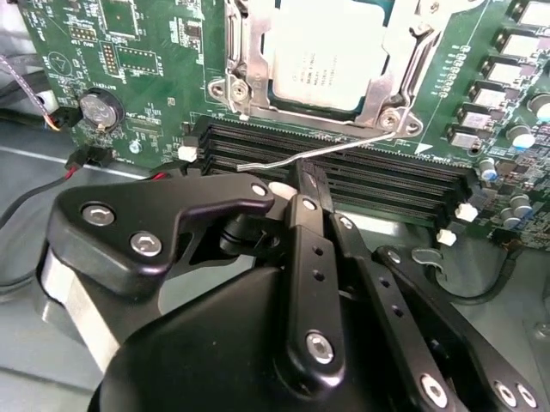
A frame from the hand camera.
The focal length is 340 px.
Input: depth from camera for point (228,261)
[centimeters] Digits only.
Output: 11.3
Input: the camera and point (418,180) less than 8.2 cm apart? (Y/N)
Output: N
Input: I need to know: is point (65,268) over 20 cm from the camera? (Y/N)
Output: N
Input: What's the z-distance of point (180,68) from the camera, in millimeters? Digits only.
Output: 160
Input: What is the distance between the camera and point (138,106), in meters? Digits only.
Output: 0.180
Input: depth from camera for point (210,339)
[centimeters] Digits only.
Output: 6.4
